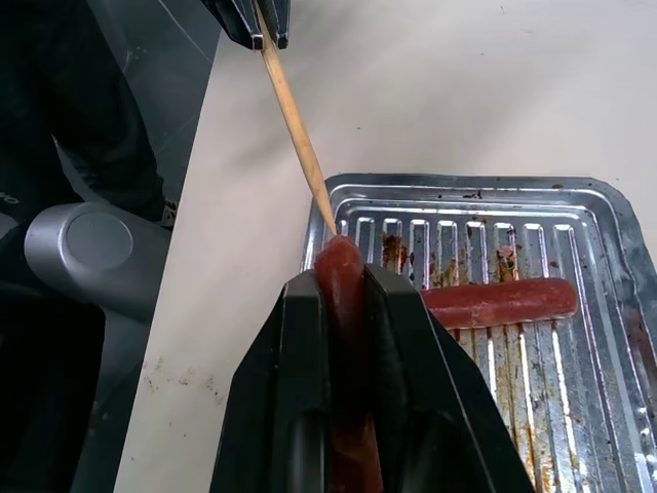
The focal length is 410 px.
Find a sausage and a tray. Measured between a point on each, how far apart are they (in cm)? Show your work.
Sausage: pixel (528, 300), depth ≈ 15.8 cm
Tray: pixel (573, 382), depth ≈ 15.5 cm
Gap in the image plane ≈ 3.6 cm
Depth gap = 15.8 - 15.5 = 0.3 cm
Total distance = √(gap in the image plane² + depth gap²) = √(3.6² + 0.3²) = 3.6 cm
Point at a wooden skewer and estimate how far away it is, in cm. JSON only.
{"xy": [302, 143], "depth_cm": 13.3}
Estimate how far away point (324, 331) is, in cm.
6.7
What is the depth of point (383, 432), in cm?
6.6
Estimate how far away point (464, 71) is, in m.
0.246
